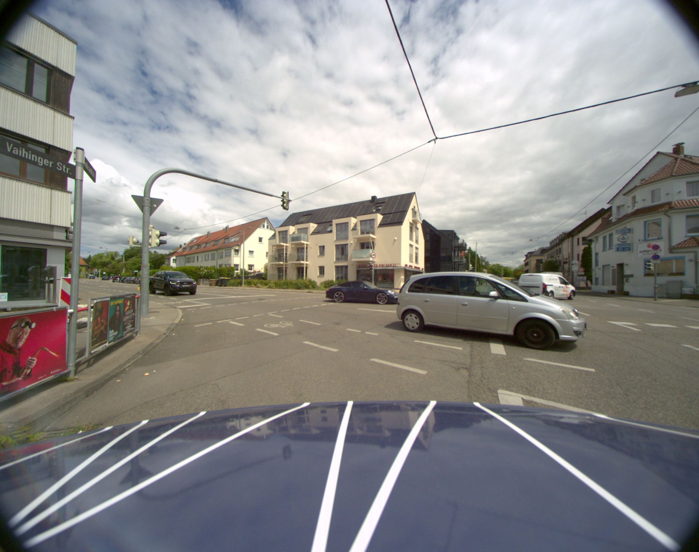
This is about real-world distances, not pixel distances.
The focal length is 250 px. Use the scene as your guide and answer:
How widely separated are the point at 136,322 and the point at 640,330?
13.4m

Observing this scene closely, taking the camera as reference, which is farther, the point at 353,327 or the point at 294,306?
the point at 294,306

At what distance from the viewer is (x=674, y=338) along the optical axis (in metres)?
6.13

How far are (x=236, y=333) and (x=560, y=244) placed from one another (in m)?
70.7

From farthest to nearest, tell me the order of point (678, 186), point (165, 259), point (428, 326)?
point (165, 259) → point (678, 186) → point (428, 326)

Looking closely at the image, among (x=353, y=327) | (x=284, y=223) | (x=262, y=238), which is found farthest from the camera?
(x=262, y=238)

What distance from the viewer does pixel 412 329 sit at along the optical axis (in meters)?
6.57

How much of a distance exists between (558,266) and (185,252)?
89474 millimetres

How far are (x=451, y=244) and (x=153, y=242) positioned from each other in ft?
135

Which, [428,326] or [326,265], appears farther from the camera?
[326,265]

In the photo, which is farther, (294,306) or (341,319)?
(294,306)

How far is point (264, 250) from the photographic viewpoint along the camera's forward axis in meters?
51.1

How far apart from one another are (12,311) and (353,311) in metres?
11.4

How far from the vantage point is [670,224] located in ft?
67.1

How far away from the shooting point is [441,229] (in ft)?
144

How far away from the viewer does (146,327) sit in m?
7.36

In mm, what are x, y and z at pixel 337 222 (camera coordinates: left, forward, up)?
(1772, 32125, 7337)

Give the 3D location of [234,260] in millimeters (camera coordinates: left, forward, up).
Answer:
(22077, 46598, 3420)

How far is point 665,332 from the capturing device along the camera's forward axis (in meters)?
6.88

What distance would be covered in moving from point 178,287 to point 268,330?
540 inches

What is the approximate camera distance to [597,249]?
3100 centimetres

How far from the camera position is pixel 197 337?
6587 mm

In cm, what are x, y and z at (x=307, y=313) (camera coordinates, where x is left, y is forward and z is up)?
(191, 1072, -151)
